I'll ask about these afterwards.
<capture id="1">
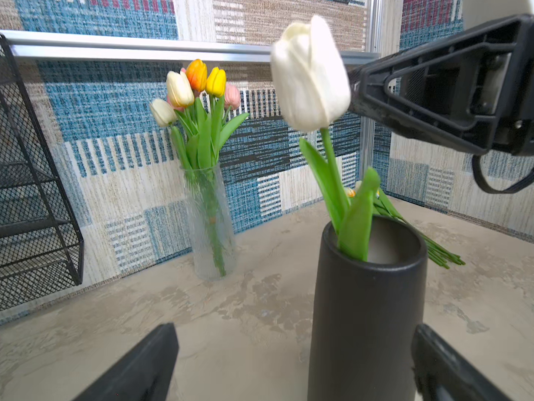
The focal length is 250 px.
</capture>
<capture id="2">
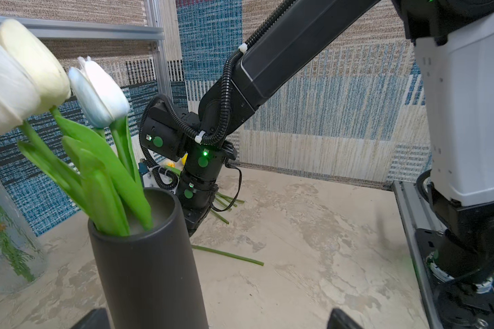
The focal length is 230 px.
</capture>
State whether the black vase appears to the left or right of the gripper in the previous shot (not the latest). Right
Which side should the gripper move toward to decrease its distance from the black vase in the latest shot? Left
